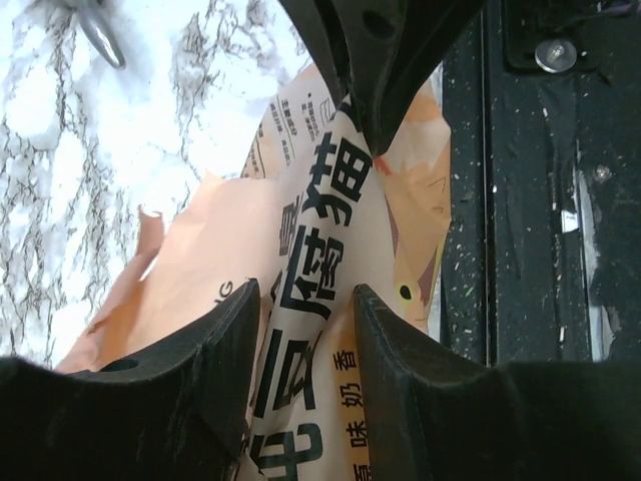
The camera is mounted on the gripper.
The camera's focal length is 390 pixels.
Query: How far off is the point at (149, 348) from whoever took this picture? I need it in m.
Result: 0.088 m
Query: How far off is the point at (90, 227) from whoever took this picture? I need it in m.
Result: 0.294 m
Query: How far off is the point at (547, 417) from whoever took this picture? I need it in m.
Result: 0.031 m
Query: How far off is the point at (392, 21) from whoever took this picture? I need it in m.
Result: 0.087 m
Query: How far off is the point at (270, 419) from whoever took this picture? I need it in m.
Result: 0.121 m
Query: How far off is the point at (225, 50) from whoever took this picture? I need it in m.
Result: 0.322 m
